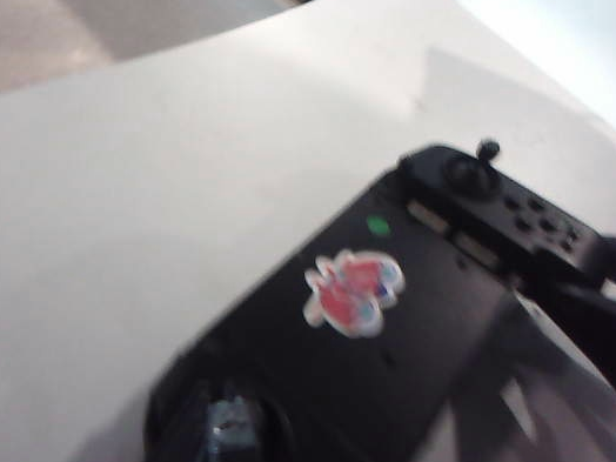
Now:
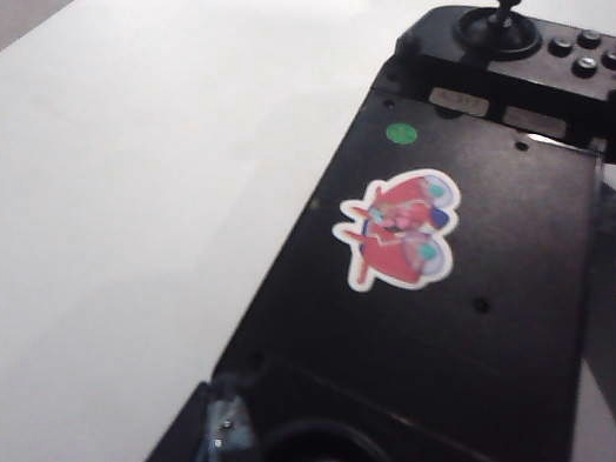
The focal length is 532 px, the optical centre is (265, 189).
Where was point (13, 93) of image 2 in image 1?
[139, 93]
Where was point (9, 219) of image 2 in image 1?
[110, 172]
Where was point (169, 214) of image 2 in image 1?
[210, 208]
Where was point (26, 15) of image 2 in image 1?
[148, 20]
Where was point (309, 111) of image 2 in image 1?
[333, 177]
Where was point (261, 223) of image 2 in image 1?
[268, 238]
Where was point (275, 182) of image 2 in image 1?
[289, 215]
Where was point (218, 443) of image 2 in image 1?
on the gripper
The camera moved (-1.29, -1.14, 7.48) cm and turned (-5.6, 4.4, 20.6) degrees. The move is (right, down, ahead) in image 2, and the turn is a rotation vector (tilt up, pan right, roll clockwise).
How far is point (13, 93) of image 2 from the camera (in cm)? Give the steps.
In image 1: (139, 93)
Lens distortion: small
Without the rotation = (139, 93) rotated by (5.6, -4.4, -20.6) degrees = (56, 97)
Parallax in x = 56 - 13 = 43 px
Pixels from centre = 56 - 265 = -209 px
Depth = (focal length * move right - pixels from centre * move ahead) / parallax = (532 * (-1.29) - (-209) * 7.48) / 43 = (-686.28 - (-1563.32)) / 43 = 877.04 / 43 = 20.4 cm
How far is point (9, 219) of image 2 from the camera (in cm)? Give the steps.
In image 1: (110, 172)
Lens distortion: small
Without the rotation = (110, 172) rotated by (5.6, -4.4, -20.6) degrees = (60, 185)
Parallax in x = 60 - 9 = 51 px
Pixels from centre = 60 - 265 = -205 px
Depth = (focal length * move right - pixels from centre * move ahead) / parallax = (532 * (-1.29) - (-205) * 7.48) / 51 = (-686.28 - (-1533.4)) / 51 = 847.12 / 51 = 16.6 cm
